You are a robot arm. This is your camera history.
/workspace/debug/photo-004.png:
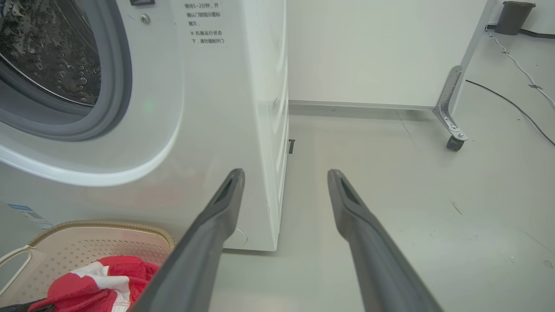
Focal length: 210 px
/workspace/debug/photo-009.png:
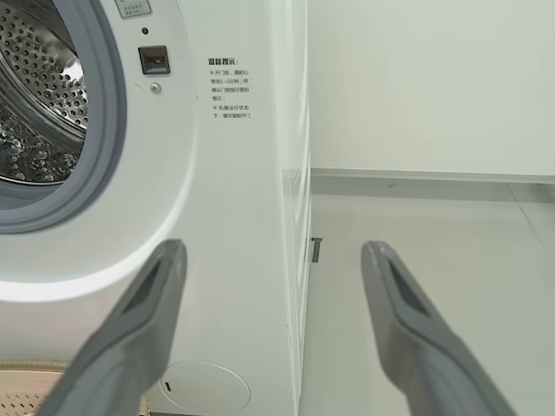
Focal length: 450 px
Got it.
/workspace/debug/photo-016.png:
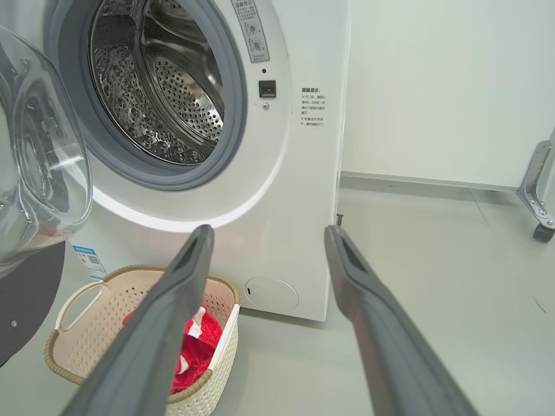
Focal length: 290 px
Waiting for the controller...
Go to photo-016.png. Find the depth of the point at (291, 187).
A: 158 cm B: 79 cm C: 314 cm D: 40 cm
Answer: D
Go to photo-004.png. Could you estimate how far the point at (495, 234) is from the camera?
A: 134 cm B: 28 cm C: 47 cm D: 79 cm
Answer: C
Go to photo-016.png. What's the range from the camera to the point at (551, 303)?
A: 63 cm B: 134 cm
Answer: A
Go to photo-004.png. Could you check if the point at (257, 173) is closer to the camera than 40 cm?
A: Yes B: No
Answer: A
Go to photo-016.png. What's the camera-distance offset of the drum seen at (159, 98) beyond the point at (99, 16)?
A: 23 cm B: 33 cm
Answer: B
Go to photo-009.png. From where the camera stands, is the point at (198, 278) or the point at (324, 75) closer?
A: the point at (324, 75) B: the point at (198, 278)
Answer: B
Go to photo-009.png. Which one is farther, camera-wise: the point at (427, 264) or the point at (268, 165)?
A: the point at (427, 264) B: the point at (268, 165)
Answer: A
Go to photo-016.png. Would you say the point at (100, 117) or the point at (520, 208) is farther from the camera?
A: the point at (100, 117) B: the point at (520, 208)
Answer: B
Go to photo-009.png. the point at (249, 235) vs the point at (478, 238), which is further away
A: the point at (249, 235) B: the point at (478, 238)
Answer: B
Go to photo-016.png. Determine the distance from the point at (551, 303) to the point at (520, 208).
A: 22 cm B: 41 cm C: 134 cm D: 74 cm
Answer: B
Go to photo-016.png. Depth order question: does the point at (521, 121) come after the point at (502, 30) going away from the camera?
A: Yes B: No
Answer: A
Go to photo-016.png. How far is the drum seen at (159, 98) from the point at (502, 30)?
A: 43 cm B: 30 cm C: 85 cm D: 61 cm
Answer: C
